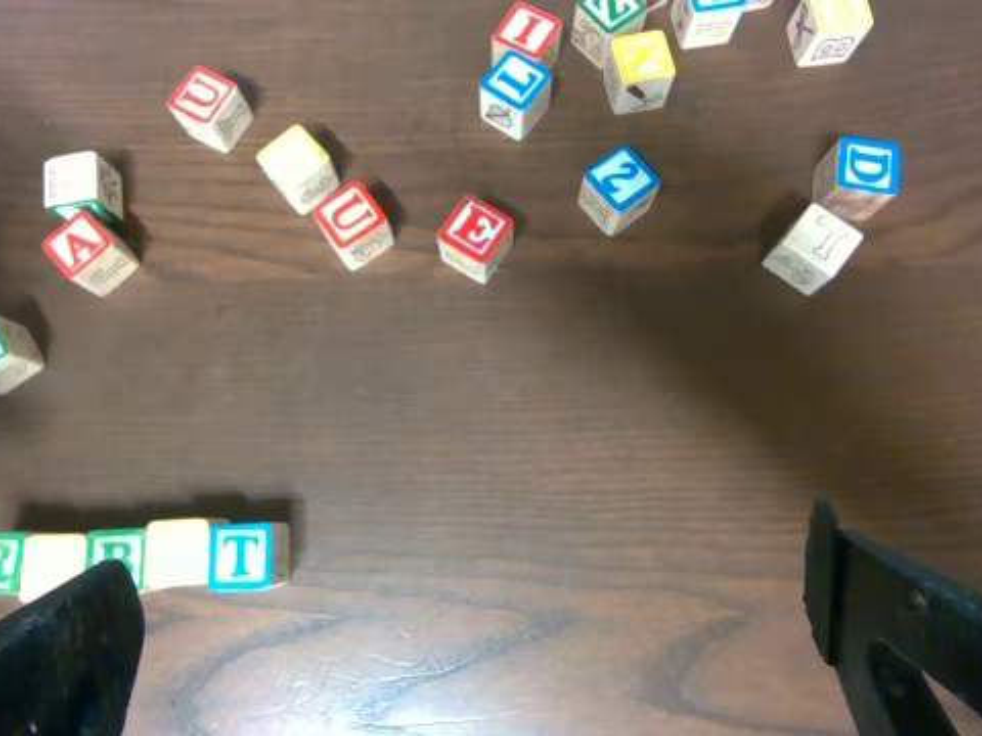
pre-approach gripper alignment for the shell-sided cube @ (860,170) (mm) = 205 to the right and 21 up
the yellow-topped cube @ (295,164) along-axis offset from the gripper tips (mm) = 298
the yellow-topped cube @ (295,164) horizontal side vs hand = left
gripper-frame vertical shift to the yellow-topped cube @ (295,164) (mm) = 21 up
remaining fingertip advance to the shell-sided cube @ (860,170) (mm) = 282
